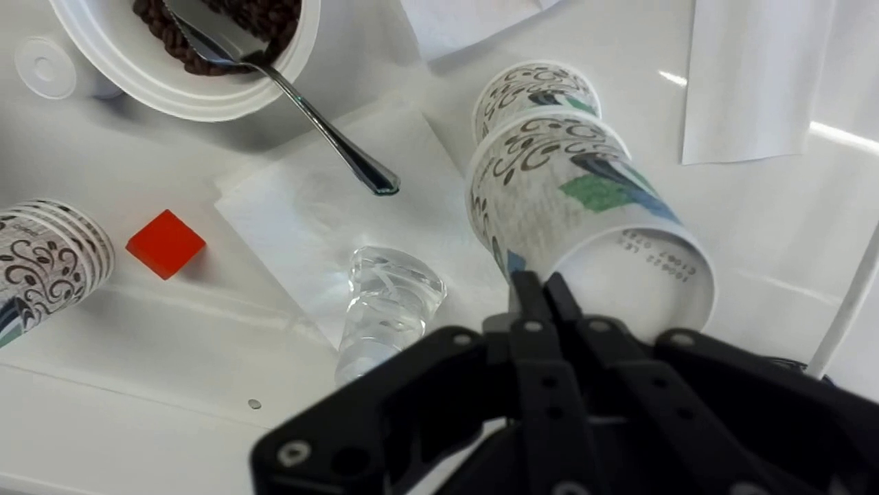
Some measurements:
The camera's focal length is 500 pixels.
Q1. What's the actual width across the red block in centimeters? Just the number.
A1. 4.2

